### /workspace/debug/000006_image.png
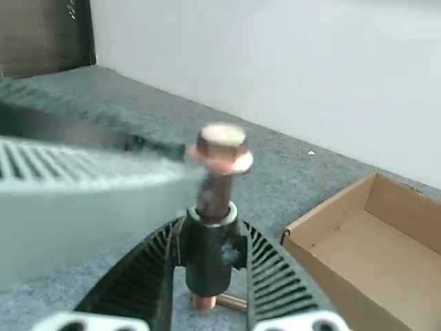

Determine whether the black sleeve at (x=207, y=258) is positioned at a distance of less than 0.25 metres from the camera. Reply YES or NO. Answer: YES
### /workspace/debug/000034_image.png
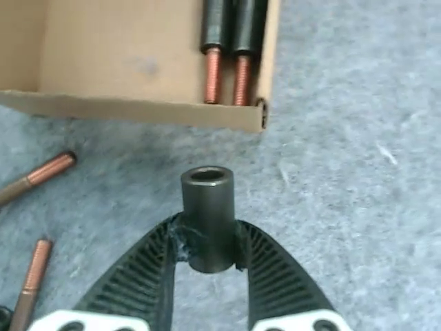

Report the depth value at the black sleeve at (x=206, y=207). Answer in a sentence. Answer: Measured from the camera, the black sleeve at (x=206, y=207) is 0.104 metres away.
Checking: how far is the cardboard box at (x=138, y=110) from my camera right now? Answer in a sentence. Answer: The distance between the camera and the cardboard box at (x=138, y=110) comes out to 0.156 metres.
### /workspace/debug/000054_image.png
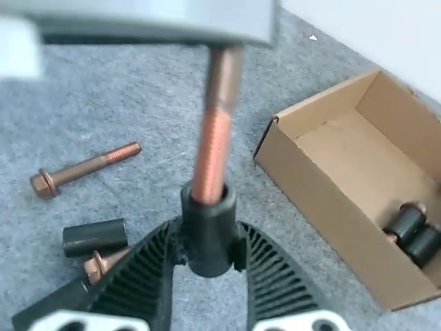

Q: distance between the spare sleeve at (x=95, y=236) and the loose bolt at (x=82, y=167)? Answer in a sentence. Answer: Going straight from the spare sleeve at (x=95, y=236) to the loose bolt at (x=82, y=167) covers 0.053 metres.
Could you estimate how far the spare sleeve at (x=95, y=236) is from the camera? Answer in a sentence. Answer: The camera is separated from the spare sleeve at (x=95, y=236) by 0.181 metres.
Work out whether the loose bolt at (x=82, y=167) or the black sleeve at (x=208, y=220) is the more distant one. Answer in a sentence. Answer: Out of the loose bolt at (x=82, y=167) and the black sleeve at (x=208, y=220), the one further from the camera is the loose bolt.
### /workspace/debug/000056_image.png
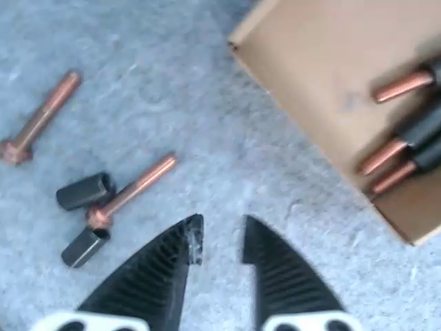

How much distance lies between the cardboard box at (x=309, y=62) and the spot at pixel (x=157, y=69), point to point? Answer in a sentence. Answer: The distance from the cardboard box at (x=309, y=62) to the spot at pixel (x=157, y=69) is 0.092 metres.
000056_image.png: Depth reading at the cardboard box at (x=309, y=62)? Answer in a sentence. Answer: The image puts the cardboard box at (x=309, y=62) at a depth of 0.188 metres.
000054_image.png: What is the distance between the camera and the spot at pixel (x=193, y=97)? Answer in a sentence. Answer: Along the camera's viewing axis, the spot at pixel (x=193, y=97) is 0.291 metres out.
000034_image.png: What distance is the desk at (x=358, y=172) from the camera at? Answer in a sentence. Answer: From the lens, the desk at (x=358, y=172) is about 0.171 metres away.
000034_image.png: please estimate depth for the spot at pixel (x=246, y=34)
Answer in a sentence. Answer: The z-distance from the camera to the spot at pixel (x=246, y=34) is 0.166 metres.
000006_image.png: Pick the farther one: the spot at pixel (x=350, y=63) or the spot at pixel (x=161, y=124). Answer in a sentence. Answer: In terms of distance to the camera, between the spot at pixel (x=350, y=63) and the spot at pixel (x=161, y=124) the larger belongs to the spot at pixel (x=161, y=124).
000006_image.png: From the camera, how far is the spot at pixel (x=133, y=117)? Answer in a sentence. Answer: The distance between the camera and the spot at pixel (x=133, y=117) comes out to 0.512 metres.
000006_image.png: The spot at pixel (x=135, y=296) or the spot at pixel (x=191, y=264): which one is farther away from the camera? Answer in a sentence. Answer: For the spot at pixel (x=135, y=296) versus the spot at pixel (x=191, y=264), the deeper object is the spot at pixel (x=191, y=264).
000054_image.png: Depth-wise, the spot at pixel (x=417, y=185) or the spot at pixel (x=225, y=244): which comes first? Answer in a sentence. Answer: Between the spot at pixel (x=417, y=185) and the spot at pixel (x=225, y=244), the one closer to the camera is the spot at pixel (x=225, y=244).
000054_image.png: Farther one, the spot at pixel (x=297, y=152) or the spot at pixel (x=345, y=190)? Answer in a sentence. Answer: Comparing the spot at pixel (x=345, y=190) and the spot at pixel (x=297, y=152), the more distant object is the spot at pixel (x=345, y=190).
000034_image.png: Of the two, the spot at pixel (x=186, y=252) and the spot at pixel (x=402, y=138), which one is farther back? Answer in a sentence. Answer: Given the spot at pixel (x=186, y=252) and the spot at pixel (x=402, y=138), the farther one from the lens is the spot at pixel (x=402, y=138).
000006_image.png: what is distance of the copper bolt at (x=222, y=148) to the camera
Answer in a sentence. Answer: Looking through the camera, the copper bolt at (x=222, y=148) is about 0.089 metres away.
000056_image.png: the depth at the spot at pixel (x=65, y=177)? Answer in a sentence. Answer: From the look of it, the spot at pixel (x=65, y=177) is 0.214 metres from the camera.
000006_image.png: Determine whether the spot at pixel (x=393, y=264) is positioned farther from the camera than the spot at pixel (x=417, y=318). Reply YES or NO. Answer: YES
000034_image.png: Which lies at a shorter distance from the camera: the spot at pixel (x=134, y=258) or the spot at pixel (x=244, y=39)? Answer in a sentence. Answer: Between the spot at pixel (x=134, y=258) and the spot at pixel (x=244, y=39), the one closer to the camera is the spot at pixel (x=134, y=258).
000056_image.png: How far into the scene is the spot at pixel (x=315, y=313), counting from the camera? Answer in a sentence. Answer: The camera is separated from the spot at pixel (x=315, y=313) by 0.078 metres.
